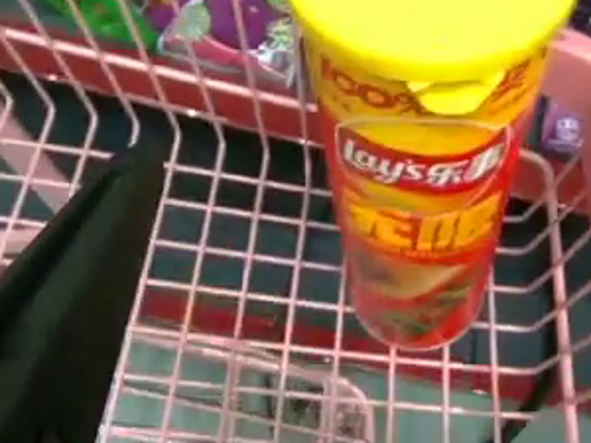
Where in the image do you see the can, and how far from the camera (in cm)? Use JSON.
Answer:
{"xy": [426, 125], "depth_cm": 14.7}

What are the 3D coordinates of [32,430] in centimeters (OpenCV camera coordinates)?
(-3.1, 2.5, 8.1)

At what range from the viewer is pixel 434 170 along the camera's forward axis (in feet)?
0.54

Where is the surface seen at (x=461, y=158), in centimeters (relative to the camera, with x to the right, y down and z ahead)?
(4.2, -1.6, 15.9)

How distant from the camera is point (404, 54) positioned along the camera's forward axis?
0.13 metres

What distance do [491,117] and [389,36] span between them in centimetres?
3.4

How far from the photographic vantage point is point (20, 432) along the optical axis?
0.08 meters

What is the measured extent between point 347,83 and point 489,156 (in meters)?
0.04

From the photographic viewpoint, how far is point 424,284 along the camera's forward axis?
0.740ft

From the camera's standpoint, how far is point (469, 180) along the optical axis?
16.9cm

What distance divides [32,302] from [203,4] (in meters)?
0.43

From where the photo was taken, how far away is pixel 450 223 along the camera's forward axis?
18.8 cm

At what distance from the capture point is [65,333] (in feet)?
0.30

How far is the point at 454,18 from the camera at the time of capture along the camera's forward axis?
131 millimetres
